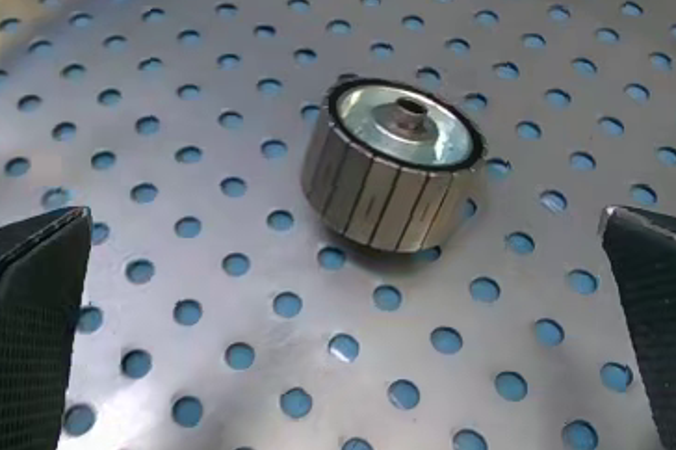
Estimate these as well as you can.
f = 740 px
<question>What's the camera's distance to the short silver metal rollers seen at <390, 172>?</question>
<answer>15.3 centimeters</answer>
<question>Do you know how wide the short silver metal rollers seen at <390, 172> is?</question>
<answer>3.6 centimeters</answer>
